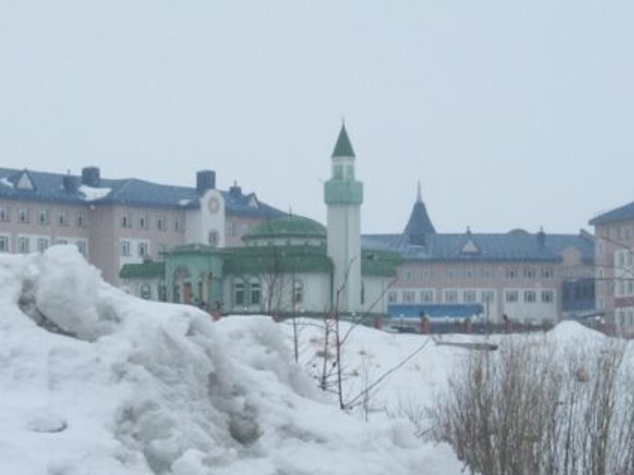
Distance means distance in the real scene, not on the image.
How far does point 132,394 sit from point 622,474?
1198 centimetres

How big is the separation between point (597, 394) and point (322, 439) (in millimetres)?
12489

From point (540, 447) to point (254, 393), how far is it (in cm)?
1164

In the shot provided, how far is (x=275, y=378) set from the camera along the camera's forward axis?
6039 millimetres

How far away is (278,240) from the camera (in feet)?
201

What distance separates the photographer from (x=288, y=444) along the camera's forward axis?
17.7 feet

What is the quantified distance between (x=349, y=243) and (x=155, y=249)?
25.0 m

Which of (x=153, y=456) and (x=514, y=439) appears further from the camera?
(x=514, y=439)

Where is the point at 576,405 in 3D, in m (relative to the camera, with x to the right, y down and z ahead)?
(3.28, 2.12, 17.54)

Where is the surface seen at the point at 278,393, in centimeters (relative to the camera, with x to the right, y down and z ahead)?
(-16, 65, 577)

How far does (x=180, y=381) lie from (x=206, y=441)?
0.32 m

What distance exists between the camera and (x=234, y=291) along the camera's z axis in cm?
6019

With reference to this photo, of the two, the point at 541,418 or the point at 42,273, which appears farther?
the point at 541,418

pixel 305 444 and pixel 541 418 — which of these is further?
pixel 541 418

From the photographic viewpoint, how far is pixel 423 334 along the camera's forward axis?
4037 centimetres

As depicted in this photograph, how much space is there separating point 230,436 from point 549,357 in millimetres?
13713

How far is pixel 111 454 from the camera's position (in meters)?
4.63

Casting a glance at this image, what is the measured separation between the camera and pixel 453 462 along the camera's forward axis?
19.2ft

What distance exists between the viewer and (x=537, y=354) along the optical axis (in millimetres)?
18635

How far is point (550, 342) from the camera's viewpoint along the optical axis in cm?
2054

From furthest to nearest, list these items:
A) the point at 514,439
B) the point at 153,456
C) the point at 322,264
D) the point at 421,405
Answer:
the point at 322,264, the point at 421,405, the point at 514,439, the point at 153,456

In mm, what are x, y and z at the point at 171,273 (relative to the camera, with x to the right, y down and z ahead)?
(-6328, 1568, 60711)

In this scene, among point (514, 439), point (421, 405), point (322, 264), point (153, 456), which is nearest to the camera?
point (153, 456)
